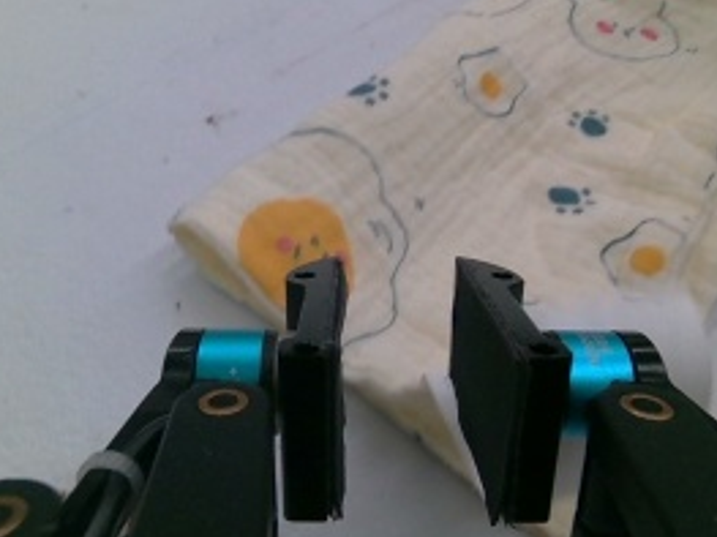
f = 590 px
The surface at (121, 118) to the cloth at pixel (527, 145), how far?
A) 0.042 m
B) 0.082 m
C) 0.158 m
C
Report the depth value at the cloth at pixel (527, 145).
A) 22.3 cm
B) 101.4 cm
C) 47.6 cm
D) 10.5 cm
A
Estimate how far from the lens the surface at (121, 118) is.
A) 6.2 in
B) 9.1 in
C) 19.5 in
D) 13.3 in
B
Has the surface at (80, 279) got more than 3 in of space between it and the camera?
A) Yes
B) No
A
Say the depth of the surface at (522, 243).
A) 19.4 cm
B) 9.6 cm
A
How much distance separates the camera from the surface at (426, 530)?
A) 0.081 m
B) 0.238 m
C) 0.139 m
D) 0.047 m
C
